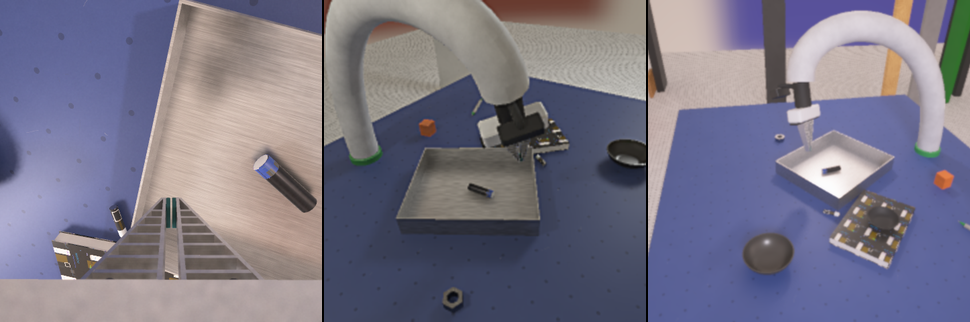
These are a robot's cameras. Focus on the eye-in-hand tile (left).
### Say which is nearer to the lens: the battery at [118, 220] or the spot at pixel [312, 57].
the spot at pixel [312, 57]

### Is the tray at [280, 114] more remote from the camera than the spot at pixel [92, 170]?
nope

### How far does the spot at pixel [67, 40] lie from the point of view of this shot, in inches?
10.0 in

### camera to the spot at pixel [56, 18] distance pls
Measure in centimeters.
24.7 cm

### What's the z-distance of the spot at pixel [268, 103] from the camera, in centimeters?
23.3 cm

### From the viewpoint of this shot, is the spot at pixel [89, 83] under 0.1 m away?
nope

